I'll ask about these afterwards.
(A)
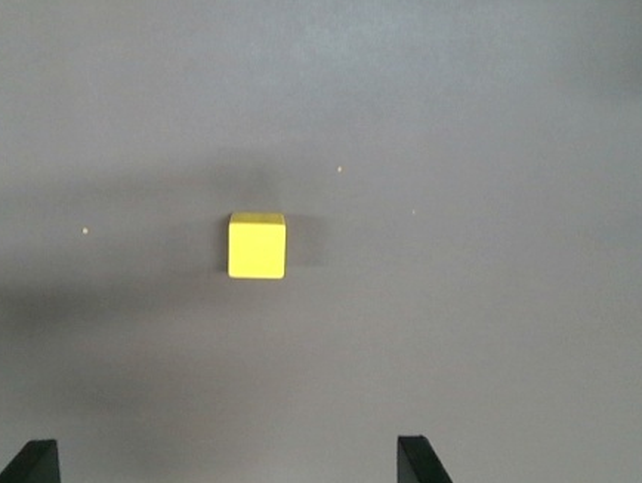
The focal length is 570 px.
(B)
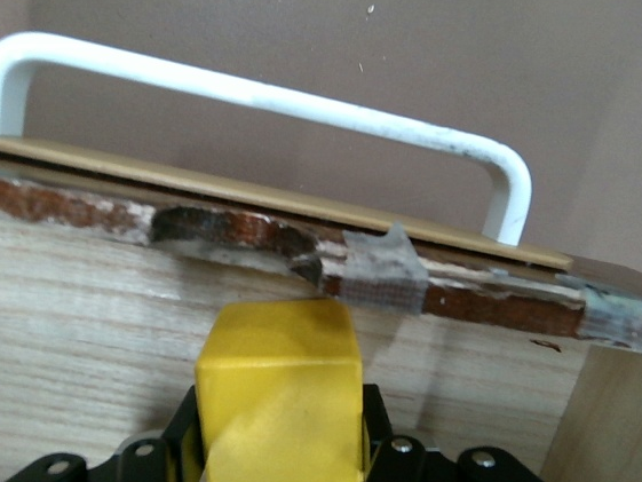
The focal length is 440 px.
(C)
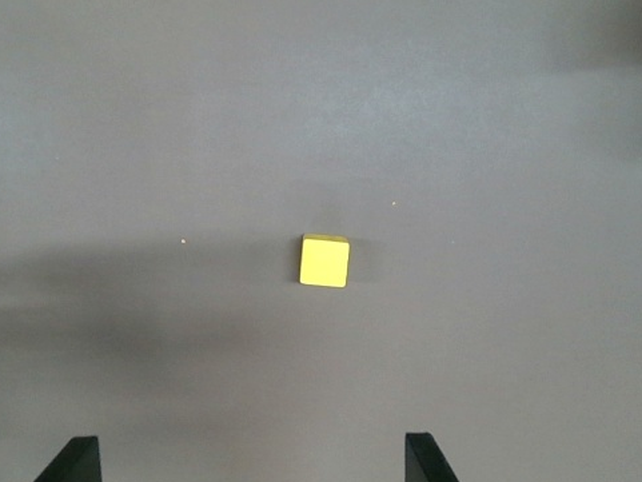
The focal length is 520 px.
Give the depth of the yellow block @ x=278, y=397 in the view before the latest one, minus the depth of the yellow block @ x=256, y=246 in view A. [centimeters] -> -37.2 cm
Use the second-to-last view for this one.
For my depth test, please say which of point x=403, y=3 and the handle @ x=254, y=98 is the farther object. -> point x=403, y=3
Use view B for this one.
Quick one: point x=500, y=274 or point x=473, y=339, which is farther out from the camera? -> point x=473, y=339
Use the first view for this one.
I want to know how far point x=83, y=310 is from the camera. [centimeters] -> about 55.0 cm
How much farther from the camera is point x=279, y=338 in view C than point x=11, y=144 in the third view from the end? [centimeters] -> 11.9 cm
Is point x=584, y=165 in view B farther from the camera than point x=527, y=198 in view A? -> no
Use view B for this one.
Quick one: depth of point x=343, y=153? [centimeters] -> about 27.6 cm
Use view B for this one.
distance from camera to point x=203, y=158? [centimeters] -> about 27.0 cm
